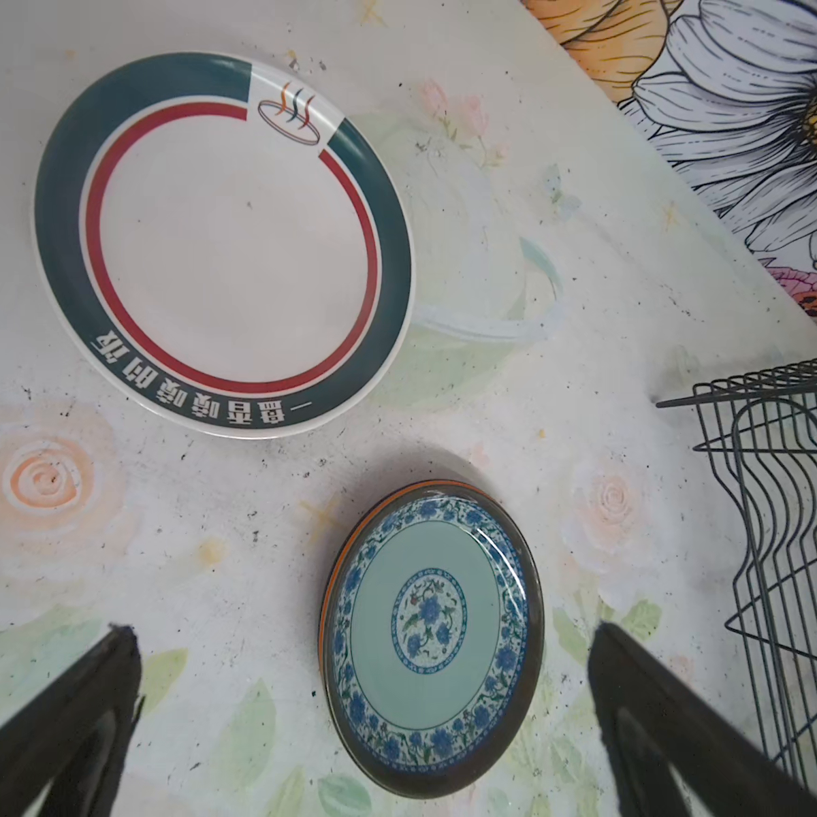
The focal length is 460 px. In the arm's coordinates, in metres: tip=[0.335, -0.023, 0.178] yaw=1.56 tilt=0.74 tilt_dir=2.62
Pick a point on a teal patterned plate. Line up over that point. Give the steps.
Teal patterned plate: pixel (431, 614)
Spot straight below the gripper: (233, 548)
Gap right in the picture ~ 0.111 m
Gap up in the picture ~ -0.040 m
Picture right, in the arm's axes = (cos(yaw), sin(yaw)) = (cos(1.56), sin(1.56)) = (0.011, 1.000)
Picture up, in the arm's axes = (-sin(yaw), cos(yaw)) = (-1.000, 0.011)
Move = gap right * picture right + gap up * picture up = 0.111 * (0.011, 1.000) + (-0.040) * (-1.000, 0.011) = (0.041, 0.111) m
Goal = tip + move = (0.335, -0.023) + (0.041, 0.111) = (0.376, 0.088) m
Distance to move = sqrt(0.041**2 + 0.111**2) = 0.118 m
Lined up before the move (within 0.02 m)? 0.118 >= 0.02, so no
